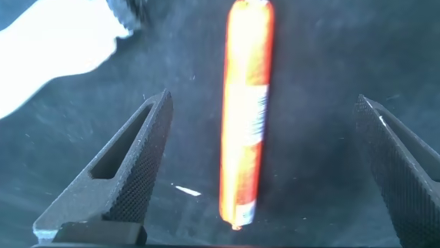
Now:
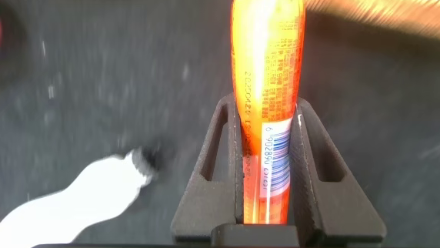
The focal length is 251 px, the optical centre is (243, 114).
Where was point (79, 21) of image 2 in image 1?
out of view
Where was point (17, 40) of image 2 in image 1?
out of view
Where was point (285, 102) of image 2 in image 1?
moved
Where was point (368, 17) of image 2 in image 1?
out of view
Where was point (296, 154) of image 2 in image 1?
on the gripper
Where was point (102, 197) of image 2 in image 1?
[61, 43]
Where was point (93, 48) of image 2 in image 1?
out of view
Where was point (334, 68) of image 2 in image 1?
out of view
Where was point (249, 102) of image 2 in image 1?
moved
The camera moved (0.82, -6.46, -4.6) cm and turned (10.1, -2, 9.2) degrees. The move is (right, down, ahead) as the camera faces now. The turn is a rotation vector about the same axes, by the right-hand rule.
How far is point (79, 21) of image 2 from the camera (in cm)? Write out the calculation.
Match in image 1: out of view, so can't triangulate
Depth: about 20.2 cm
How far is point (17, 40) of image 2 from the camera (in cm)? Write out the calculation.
Match in image 1: out of view, so can't triangulate
Depth: about 20.5 cm
